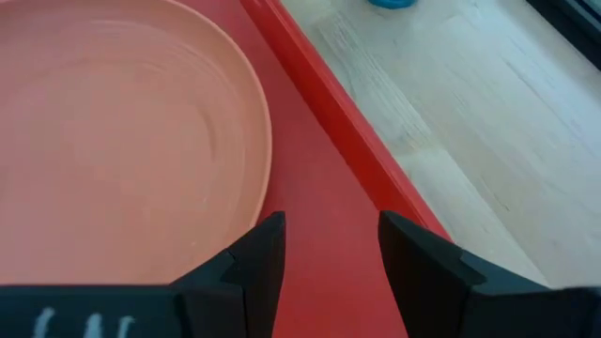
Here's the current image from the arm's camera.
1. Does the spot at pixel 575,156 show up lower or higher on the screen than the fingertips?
Higher
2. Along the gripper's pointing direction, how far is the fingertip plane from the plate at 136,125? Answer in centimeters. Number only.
10.8
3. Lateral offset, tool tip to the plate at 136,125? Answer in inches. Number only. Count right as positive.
-4.9
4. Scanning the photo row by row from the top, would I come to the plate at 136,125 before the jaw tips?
Yep
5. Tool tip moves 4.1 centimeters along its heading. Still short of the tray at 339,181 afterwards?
Yep
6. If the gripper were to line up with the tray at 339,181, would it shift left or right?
right
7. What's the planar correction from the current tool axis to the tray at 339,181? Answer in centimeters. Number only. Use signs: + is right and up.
[1.5, -2.2]
